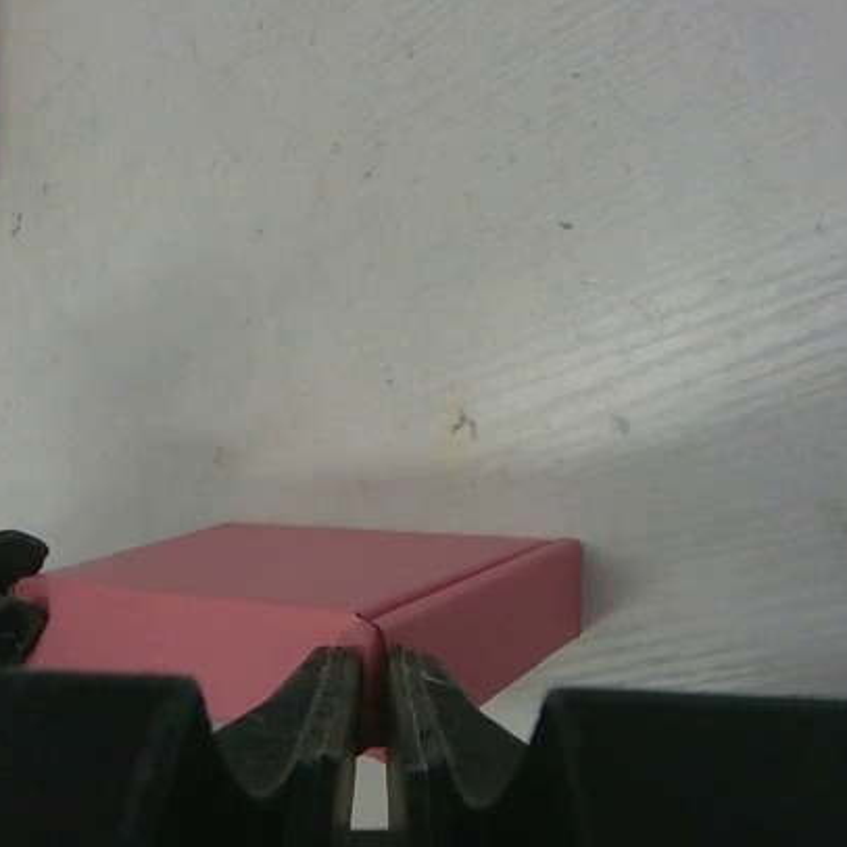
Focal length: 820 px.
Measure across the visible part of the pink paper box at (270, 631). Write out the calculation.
Actual size ~ 12.2 cm
Edges: (51, 620), (559, 646)
Apparent size = sqrt((559 - 51)**2 + (646 - 620)**2) = 509 px
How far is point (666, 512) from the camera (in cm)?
19.1
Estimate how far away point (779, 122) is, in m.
0.182
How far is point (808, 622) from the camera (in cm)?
17.1
